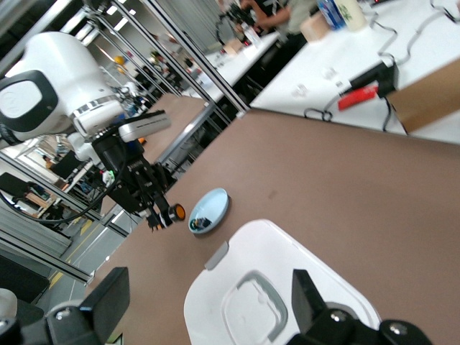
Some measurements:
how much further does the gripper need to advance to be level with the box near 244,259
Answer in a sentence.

Measured along the approach axis, the fingertips are short of the box near 244,259 by 0.318 m.

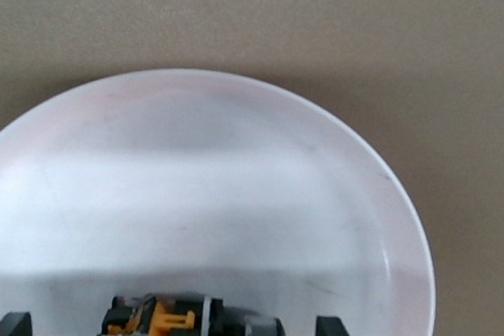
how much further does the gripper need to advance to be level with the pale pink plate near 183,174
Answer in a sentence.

Measured along the approach axis, the fingertips are short of the pale pink plate near 183,174 by 0.021 m.

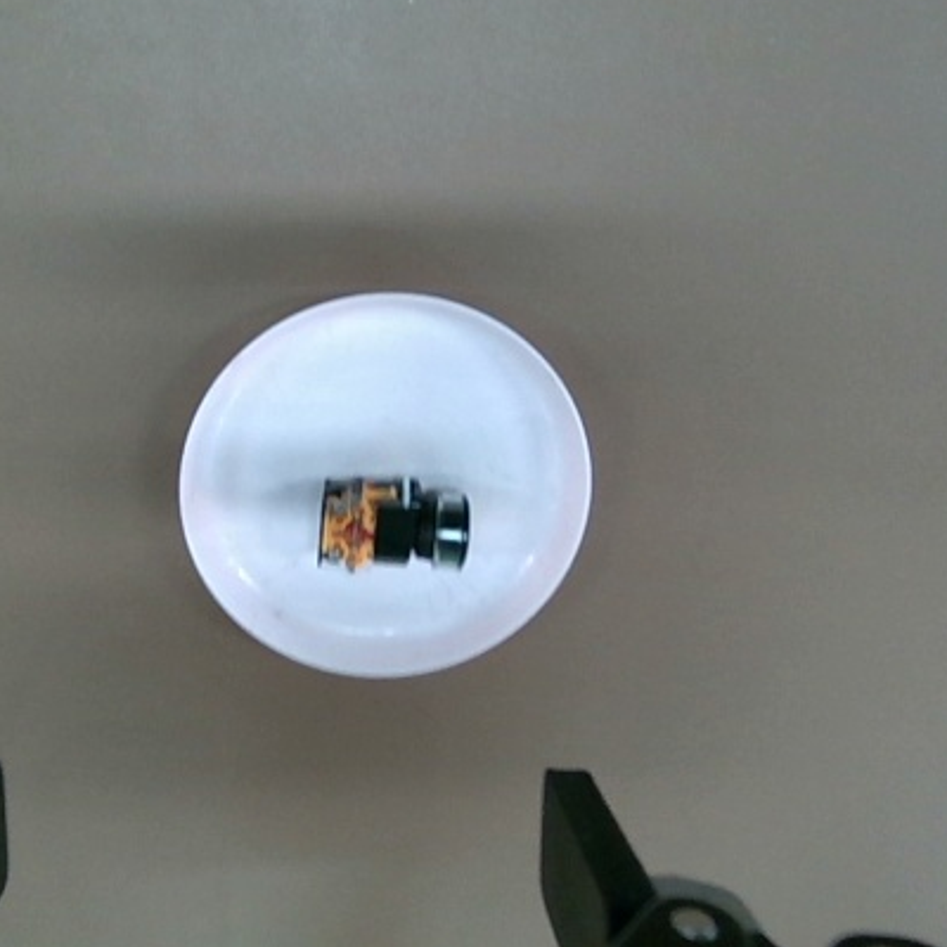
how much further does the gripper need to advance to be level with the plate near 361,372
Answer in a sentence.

Measured along the approach axis, the fingertips are short of the plate near 361,372 by 0.256 m.

